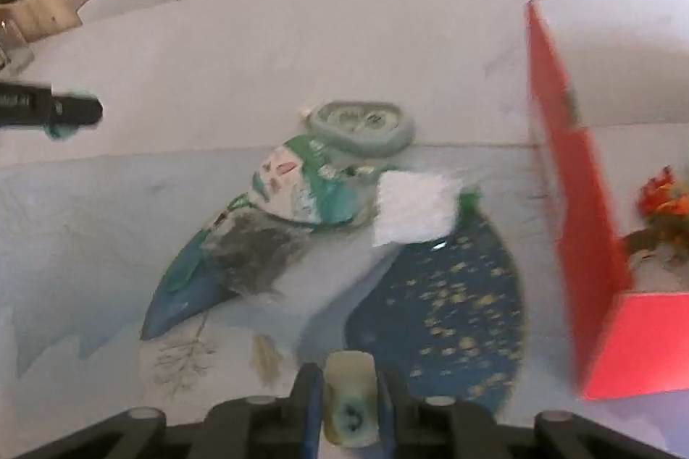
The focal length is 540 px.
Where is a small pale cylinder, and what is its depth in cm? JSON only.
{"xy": [350, 406], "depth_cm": 13.2}
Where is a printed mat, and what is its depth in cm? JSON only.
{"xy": [74, 236], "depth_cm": 42.3}
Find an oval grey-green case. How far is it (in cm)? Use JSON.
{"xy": [361, 124], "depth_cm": 39.5}
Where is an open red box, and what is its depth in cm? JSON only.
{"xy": [589, 207], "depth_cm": 21.5}
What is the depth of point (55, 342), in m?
0.36
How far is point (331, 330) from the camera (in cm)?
31.5
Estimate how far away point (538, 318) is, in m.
0.29
